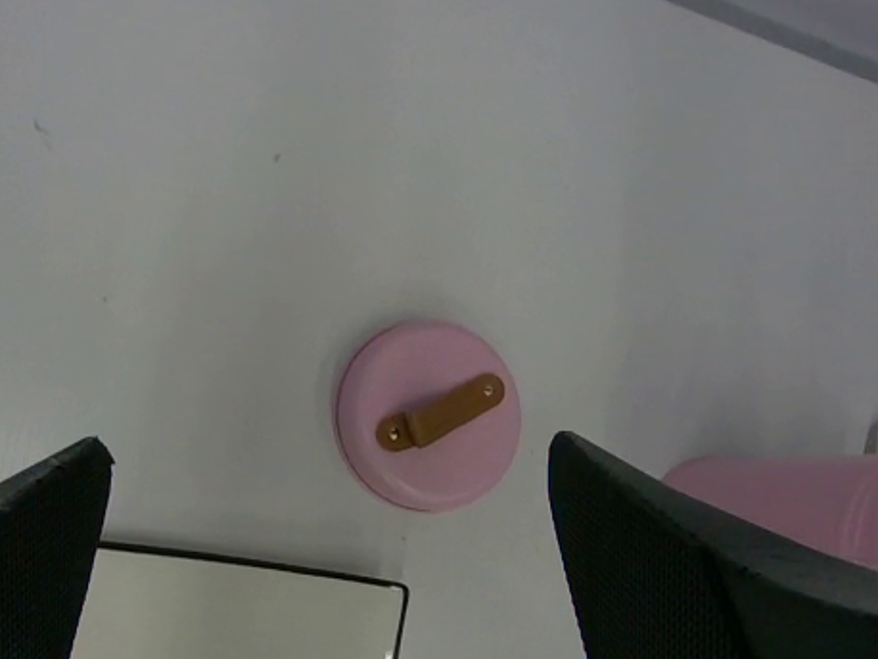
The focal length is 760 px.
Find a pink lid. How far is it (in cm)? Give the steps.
Location: (409, 364)
Edge pixels: (428, 322), (428, 510)
Apparent size = 510 - 322 = 188 px
True size ≈ 10.4 cm
Distance from the camera = focal length × true size / apparent size = 760 × 10.4 / 188 = 42.0 cm
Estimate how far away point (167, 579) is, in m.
0.372
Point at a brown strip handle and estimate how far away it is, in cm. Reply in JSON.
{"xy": [422, 426], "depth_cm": 39.9}
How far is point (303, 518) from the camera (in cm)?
40.7
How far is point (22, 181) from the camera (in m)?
0.394
